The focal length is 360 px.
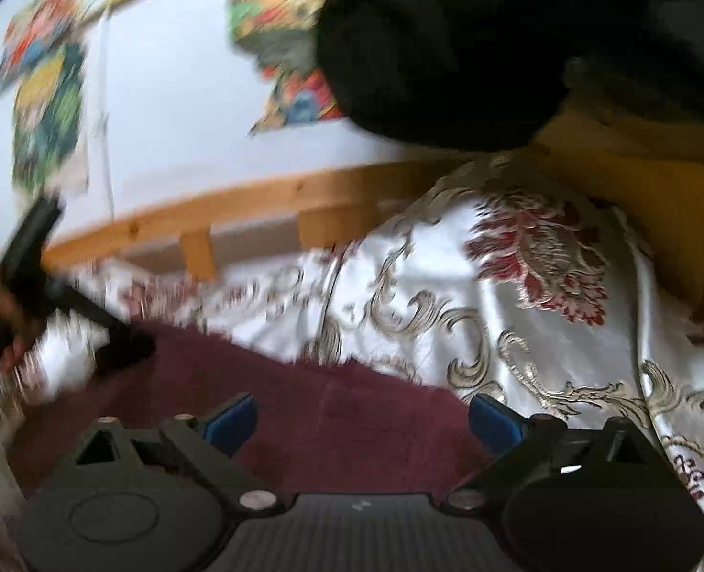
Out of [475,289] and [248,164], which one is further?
[248,164]

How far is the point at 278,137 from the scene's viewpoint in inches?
21.10

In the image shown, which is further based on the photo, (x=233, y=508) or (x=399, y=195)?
(x=399, y=195)

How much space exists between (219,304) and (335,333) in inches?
8.12

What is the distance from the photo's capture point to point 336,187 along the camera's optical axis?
0.496 m

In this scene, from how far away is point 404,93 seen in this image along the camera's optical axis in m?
0.261

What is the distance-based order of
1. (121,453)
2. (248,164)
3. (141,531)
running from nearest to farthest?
1. (141,531)
2. (121,453)
3. (248,164)

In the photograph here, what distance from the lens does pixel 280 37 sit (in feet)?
1.586

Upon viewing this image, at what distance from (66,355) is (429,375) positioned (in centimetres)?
48.2

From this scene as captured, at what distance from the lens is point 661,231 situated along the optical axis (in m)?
0.248

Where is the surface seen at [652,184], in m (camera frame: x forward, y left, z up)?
(0.248, -0.295, 0.109)

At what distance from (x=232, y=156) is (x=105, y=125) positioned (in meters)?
0.288

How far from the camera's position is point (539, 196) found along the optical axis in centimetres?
32.3

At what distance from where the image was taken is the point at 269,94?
517mm

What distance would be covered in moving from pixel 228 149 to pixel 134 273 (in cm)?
25.6

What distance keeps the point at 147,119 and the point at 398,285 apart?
21.25 inches

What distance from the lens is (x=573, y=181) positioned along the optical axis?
1.229ft

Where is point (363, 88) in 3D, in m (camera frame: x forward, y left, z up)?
(0.272, -0.009, 0.170)

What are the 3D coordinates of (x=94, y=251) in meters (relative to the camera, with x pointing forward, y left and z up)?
(0.500, 0.447, 0.069)

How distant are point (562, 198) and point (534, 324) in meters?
0.178

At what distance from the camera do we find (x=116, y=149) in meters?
0.520

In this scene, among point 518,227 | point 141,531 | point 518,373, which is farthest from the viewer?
point 518,227

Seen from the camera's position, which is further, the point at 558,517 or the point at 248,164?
the point at 248,164
